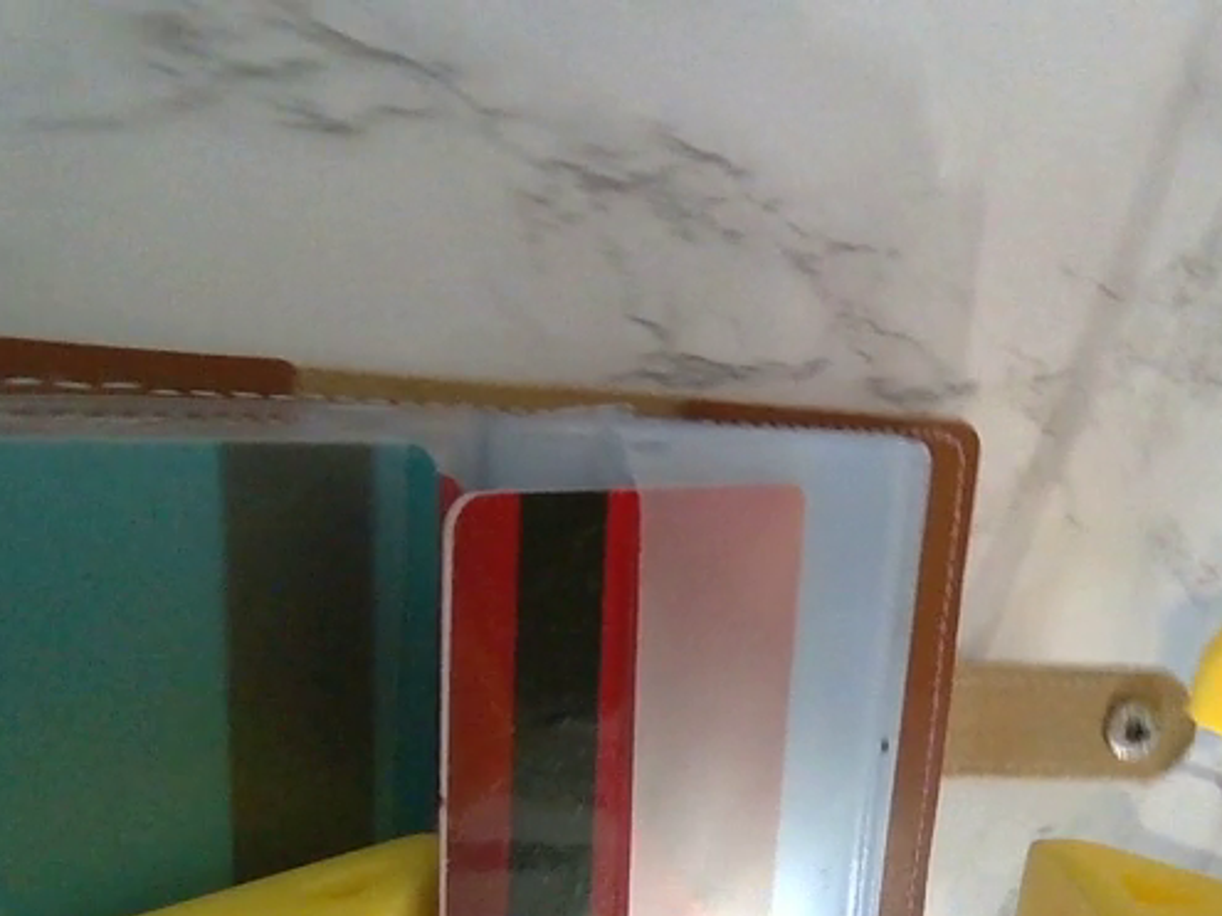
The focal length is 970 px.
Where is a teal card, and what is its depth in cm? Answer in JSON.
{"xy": [99, 670], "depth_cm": 7.0}
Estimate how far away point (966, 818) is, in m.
0.185
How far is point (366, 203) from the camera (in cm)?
8.7
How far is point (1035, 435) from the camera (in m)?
0.179
